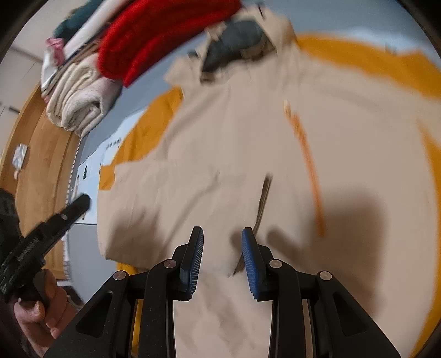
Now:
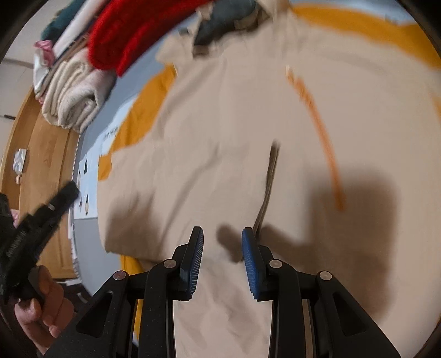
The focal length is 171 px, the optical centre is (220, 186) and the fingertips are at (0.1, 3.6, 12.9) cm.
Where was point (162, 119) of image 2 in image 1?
[167, 141]
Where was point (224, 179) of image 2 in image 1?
[222, 204]
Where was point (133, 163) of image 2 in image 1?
[137, 179]
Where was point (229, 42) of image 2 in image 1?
[234, 70]
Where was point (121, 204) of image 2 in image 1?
[124, 216]
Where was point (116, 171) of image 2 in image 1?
[120, 184]
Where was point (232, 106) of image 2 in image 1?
[233, 136]
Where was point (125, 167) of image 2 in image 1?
[128, 181]
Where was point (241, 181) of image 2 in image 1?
[236, 207]
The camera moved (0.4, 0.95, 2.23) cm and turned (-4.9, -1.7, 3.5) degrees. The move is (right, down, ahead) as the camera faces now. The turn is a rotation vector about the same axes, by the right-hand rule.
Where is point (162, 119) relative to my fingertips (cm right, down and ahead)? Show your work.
Same point in image 1: (167, 141)
Lens distortion: too large to triangulate
Depth ≈ 22.3 cm
Right of the camera ≈ -8.4 cm
Down from the camera ≈ -9.7 cm
From the fingertips = (right, down, depth) − fingertips = (-8.4, -9.7, 22.3) − (0.1, 3.6, 12.9) = (-8.5, -13.3, 9.4) cm
Between the fingers? no
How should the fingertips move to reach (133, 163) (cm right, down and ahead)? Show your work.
Same point in image 1: (137, 179)
Lens distortion: too large to triangulate
Depth ≈ 24.3 cm
Right of the camera ≈ -13.8 cm
Down from the camera ≈ -3.6 cm
From the fingertips = (right, down, depth) − fingertips = (-13.8, -3.6, 24.3) − (0.1, 3.6, 12.9) = (-13.9, -7.2, 11.4) cm
Between the fingers? no
